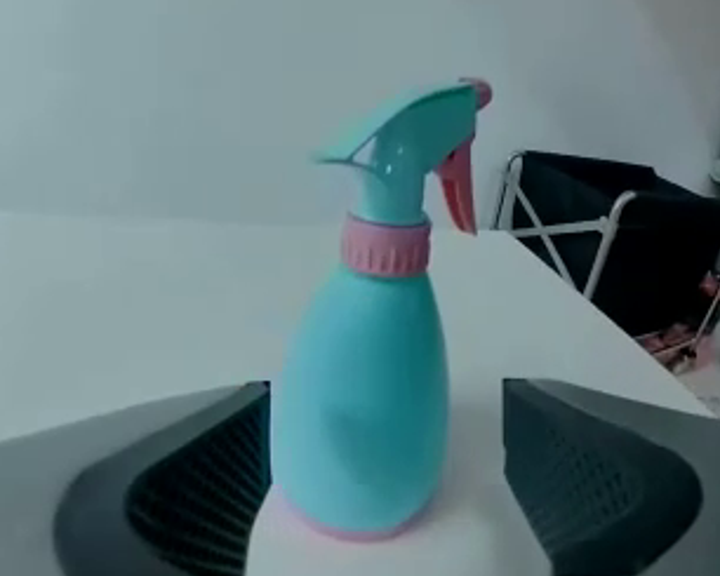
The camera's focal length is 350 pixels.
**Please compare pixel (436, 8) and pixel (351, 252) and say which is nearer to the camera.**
Pixel (351, 252).

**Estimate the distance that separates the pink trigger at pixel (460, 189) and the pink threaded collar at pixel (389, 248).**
Approximately 5.1 cm.

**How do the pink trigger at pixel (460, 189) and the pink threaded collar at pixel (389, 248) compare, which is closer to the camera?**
The pink threaded collar.

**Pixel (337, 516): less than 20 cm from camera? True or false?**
True.

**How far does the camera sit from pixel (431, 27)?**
Approximately 88.6 cm.

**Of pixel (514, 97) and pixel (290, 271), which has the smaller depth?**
Pixel (290, 271).

